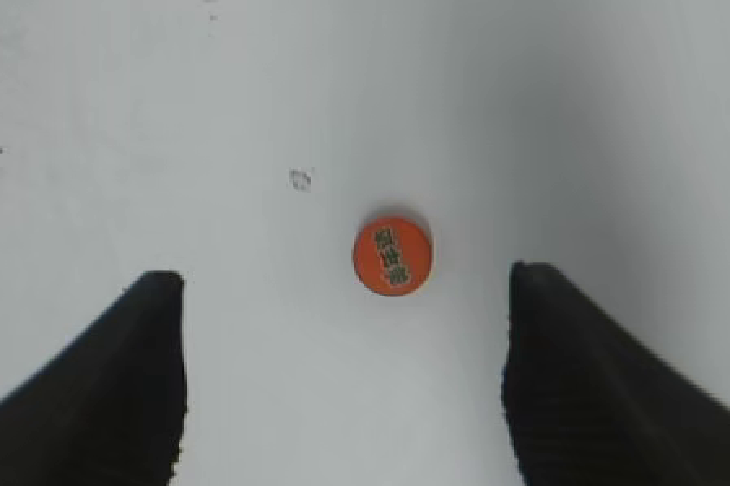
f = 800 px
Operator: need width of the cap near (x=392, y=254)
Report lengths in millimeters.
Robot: The cap near (x=392, y=254) is roughly 28 mm across.
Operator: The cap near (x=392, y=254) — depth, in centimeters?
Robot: The camera sees the cap near (x=392, y=254) at a depth of 27.5 cm.
